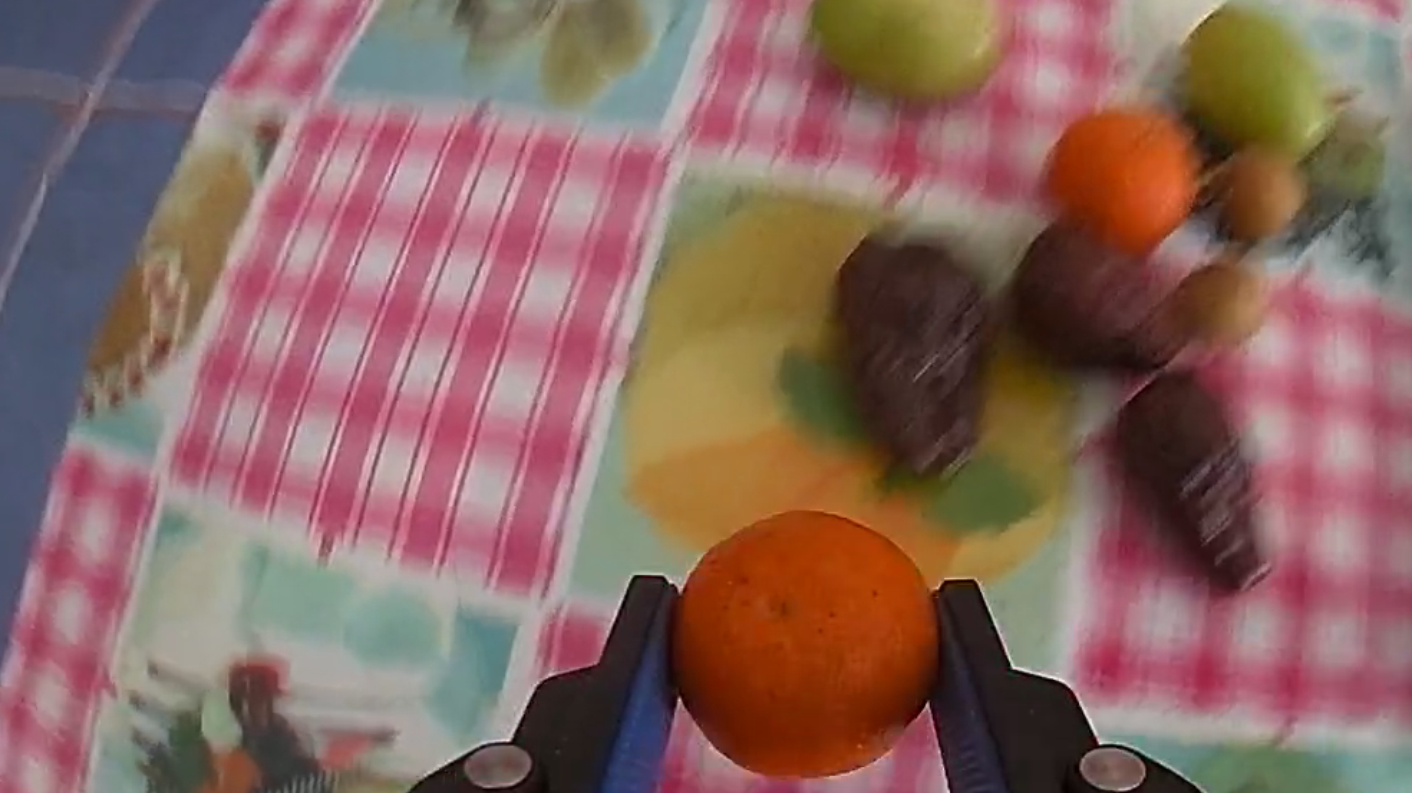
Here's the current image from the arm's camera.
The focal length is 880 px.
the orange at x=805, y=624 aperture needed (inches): 1.3
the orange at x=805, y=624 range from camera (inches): 4.0
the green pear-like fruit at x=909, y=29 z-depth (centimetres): 21.1
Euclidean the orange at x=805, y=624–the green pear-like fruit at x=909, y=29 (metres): 0.162
